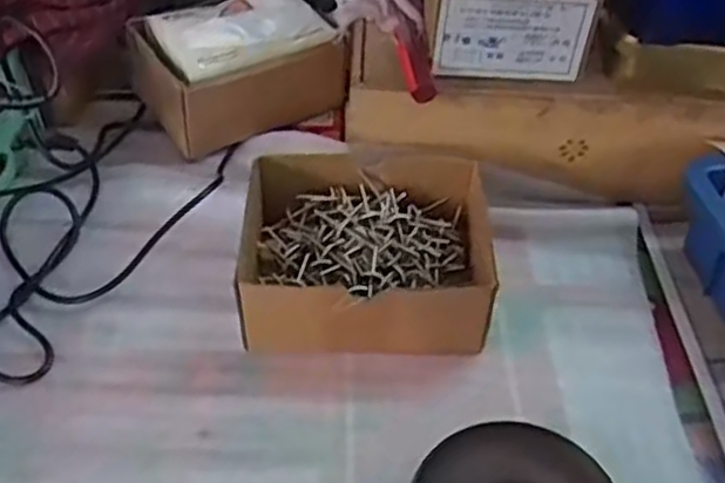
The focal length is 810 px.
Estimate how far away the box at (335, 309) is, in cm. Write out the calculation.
Edge pixels: (233, 279), (499, 279)
True size ~ 18.0 cm
Apparent size = 499 - 233 = 266 px
Distance from the camera = focal length * true size / apparent size = 810 * 18.0 / 266 = 54.8 cm
